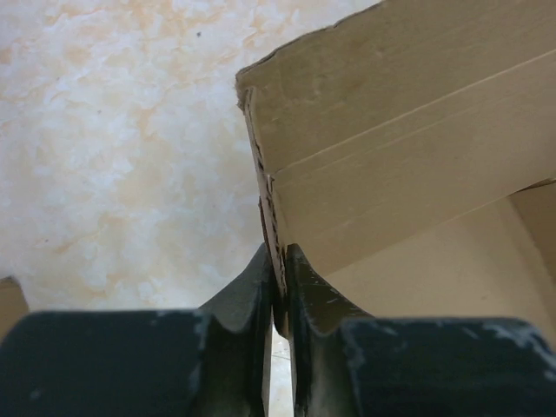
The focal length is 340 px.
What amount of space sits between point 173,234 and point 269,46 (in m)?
0.238

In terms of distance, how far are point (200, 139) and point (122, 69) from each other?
0.384 feet

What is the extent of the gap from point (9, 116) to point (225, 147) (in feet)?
0.747

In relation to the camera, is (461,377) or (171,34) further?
(171,34)

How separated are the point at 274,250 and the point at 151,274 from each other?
255 millimetres

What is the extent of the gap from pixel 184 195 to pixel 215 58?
0.521 ft

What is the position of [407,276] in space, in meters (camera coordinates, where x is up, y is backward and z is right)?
(-0.071, -0.357, 0.131)

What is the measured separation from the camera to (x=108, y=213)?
1.134 ft

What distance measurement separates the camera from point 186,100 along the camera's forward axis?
370mm

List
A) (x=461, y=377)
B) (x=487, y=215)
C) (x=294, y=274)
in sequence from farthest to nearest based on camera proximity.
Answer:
(x=487, y=215) > (x=294, y=274) > (x=461, y=377)

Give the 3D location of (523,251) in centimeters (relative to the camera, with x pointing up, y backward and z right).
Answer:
(-4.5, -35.3, 25.4)

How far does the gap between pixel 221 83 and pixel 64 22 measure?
187mm

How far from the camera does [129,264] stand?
1.116 ft

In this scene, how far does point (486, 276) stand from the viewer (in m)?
0.356

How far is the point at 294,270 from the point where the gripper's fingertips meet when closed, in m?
0.038

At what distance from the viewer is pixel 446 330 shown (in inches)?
1.30

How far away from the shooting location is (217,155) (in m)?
0.364

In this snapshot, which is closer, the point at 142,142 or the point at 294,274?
the point at 294,274

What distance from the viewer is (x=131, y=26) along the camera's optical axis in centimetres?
37.7

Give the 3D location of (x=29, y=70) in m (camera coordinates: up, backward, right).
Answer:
(0.149, -0.360, -0.272)

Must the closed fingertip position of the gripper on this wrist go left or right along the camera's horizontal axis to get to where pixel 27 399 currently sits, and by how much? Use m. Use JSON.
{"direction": "left", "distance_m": 0.023}

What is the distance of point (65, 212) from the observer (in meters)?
0.342

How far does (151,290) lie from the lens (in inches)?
13.32

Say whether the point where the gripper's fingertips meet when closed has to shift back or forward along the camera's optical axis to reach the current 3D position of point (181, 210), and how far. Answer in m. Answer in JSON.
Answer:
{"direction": "forward", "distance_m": 0.203}

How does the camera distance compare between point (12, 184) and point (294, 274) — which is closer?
point (294, 274)

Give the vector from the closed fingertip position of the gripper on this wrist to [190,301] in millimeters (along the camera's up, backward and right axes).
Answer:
(-73, -191, -93)

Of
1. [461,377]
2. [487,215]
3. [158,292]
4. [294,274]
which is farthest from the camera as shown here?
[487,215]
